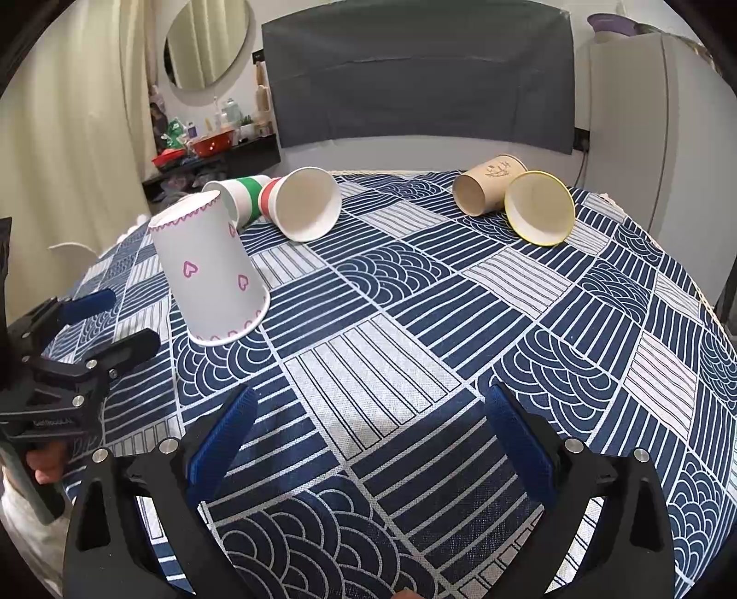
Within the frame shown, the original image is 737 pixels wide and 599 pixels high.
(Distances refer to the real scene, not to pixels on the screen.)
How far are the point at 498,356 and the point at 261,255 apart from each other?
0.231 metres

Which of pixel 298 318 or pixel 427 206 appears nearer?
pixel 298 318

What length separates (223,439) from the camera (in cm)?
7.9

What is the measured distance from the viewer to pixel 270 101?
2.943ft

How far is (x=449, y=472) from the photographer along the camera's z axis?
105 millimetres

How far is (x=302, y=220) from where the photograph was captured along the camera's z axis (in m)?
0.277

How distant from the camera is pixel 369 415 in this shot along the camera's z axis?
0.435ft

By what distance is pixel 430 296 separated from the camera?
0.197 metres

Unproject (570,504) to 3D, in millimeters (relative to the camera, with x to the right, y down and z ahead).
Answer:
(46, 45, 40)

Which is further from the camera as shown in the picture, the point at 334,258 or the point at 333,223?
the point at 333,223

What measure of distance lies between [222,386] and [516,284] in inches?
8.63

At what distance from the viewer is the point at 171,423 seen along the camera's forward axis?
129mm

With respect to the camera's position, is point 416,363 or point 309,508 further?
point 416,363

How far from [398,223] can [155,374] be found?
10.57 inches

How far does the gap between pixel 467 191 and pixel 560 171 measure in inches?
34.04

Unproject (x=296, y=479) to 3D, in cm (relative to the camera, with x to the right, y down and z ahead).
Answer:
(-3.2, 7.8, 10.8)

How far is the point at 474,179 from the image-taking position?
262mm
